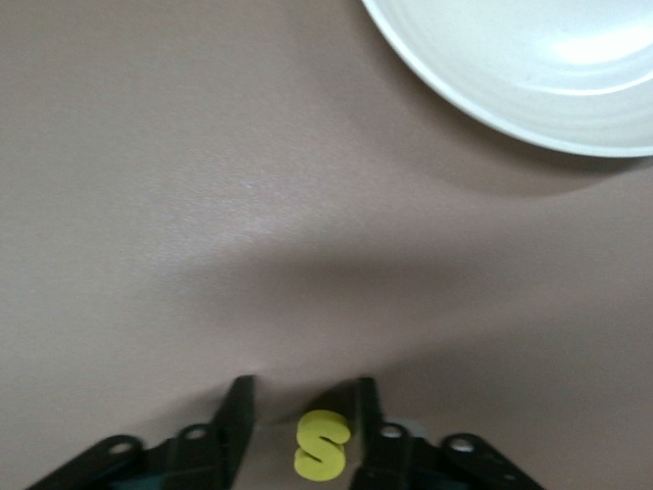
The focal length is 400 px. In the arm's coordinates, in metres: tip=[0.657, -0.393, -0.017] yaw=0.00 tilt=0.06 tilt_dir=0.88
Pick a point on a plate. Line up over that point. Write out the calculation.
Plate: pixel (554, 74)
Where the gripper would land: (304, 399)
Error right in the image ≈ 0.102 m
Error up in the image ≈ 0.130 m
Image right, in the arm's axes = (cos(yaw), sin(yaw)) = (cos(0.00), sin(0.00)) = (1.000, 0.000)
Image up, in the arm's axes = (-sin(yaw), cos(yaw)) = (0.000, 1.000)
Move = error right × image right + error up × image up = 0.102 × (1.000, 0.000) + 0.130 × (0.000, 1.000) = (0.102, 0.130) m
Target = tip + move = (0.657, -0.393) + (0.102, 0.130) = (0.759, -0.263) m
Distance to move = √(0.102² + 0.130²) = 0.165 m
Lined up before the move (within 0.02 m)? 0.165 ≥ 0.02, so no
